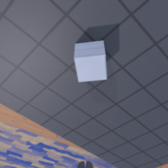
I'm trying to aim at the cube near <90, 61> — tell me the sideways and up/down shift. Right: 0.5 centimeters, up: 3.5 centimeters.
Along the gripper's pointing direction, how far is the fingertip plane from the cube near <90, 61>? Approximately 8.9 centimeters.
